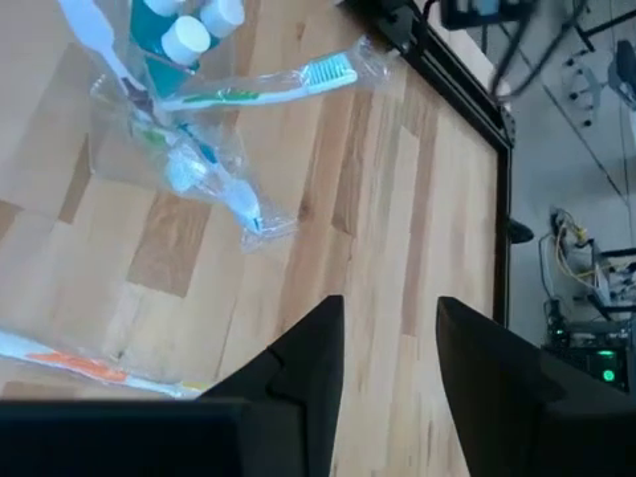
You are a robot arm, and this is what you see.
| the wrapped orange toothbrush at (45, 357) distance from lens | 27.5 cm |
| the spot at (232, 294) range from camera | 36.7 cm |
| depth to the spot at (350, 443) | 42.7 cm |
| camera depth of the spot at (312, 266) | 42.9 cm |
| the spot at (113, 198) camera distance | 31.6 cm |
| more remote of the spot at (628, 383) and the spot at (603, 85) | the spot at (603, 85) |
